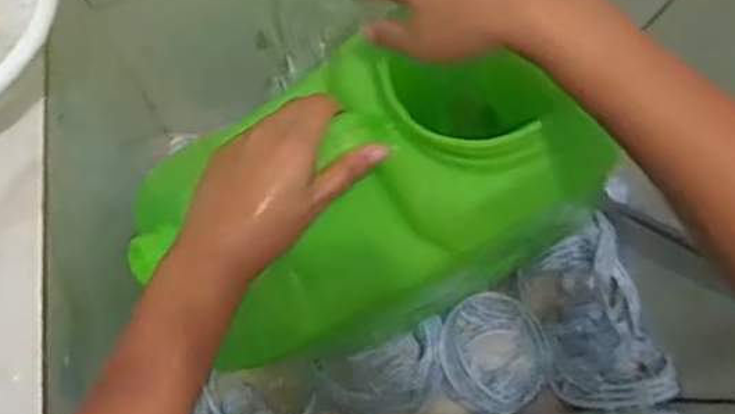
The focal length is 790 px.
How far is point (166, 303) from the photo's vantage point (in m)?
0.415

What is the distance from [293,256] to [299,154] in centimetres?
10.9

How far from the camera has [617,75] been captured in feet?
1.247

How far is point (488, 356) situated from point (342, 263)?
0.486 meters

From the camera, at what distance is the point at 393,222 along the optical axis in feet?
1.765

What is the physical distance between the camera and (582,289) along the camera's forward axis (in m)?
0.978

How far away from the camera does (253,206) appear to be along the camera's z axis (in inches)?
17.27

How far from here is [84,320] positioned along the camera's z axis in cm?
57.6

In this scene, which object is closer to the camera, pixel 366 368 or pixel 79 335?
pixel 79 335

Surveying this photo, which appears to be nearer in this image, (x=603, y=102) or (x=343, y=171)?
(x=603, y=102)

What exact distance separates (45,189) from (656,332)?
697 mm

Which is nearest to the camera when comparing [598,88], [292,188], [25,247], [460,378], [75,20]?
[598,88]

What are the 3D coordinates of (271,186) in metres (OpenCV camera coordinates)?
(-0.054, -0.011, 0.442)

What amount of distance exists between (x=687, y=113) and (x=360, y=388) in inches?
23.95

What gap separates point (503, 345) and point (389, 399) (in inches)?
6.22

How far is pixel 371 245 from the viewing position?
540mm

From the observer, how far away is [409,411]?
913mm

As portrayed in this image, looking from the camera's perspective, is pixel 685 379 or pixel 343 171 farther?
pixel 685 379

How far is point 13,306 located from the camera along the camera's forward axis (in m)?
0.498

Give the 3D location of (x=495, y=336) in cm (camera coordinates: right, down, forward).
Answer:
(14.5, 14.9, 96.4)

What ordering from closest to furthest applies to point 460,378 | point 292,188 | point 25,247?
point 292,188, point 25,247, point 460,378

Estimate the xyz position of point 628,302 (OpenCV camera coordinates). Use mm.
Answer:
(289, 104, 949)

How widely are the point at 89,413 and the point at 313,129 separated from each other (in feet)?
0.631
